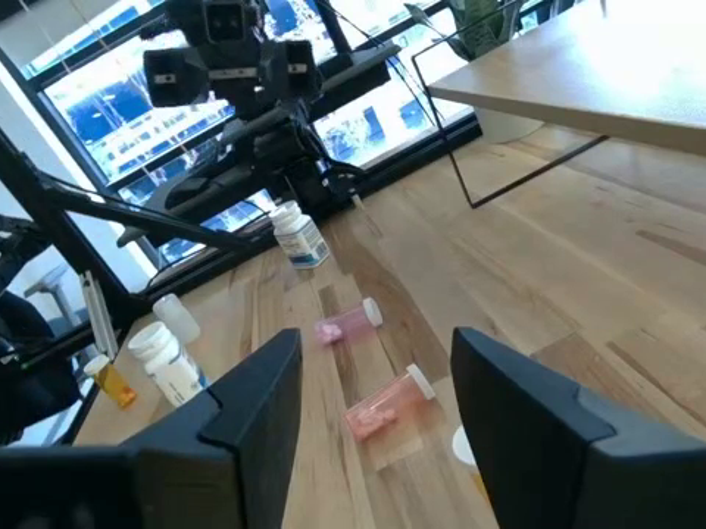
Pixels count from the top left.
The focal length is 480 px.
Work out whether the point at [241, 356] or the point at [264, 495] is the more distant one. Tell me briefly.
The more distant is the point at [241, 356].
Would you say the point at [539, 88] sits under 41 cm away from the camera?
yes
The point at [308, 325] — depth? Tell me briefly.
I'd say 49.7 cm.
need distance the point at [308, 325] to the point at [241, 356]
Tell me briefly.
Just about 7.9 cm.
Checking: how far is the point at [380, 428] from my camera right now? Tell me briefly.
About 33.3 cm.
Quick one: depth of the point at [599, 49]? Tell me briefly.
Roughly 32.3 cm.
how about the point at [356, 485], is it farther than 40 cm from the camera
no
